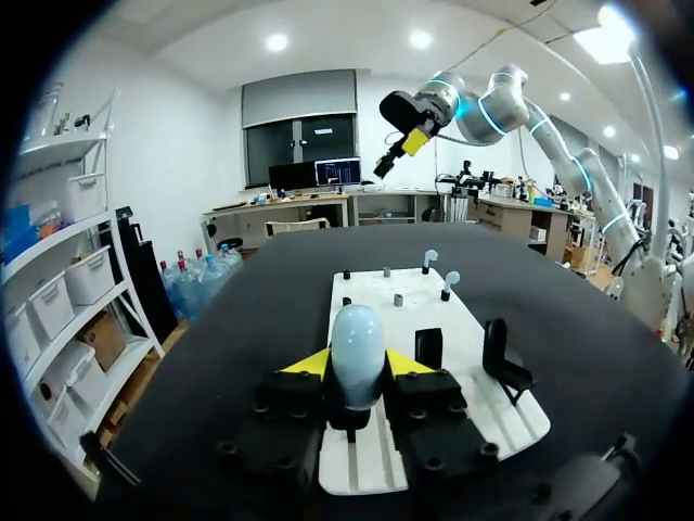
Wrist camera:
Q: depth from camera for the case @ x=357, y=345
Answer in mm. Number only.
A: 93
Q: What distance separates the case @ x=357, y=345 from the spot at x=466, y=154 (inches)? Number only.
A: 132
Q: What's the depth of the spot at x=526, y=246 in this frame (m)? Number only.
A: 0.47
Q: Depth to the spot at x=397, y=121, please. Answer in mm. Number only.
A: 356
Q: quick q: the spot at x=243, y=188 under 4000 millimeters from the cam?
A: yes
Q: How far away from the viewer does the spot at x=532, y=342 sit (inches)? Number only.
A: 7
